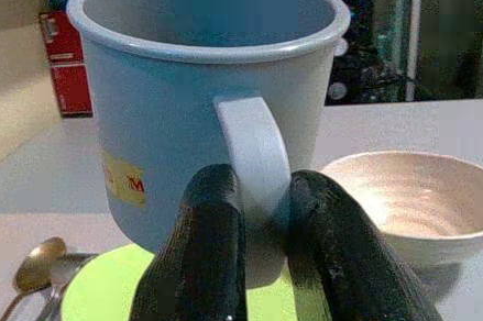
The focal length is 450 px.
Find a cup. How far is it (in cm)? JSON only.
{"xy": [209, 61], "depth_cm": 10.0}
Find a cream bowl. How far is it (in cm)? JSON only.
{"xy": [439, 207], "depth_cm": 38.9}
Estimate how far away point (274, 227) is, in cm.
9.3
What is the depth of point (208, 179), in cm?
8.8
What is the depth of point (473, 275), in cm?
33.9
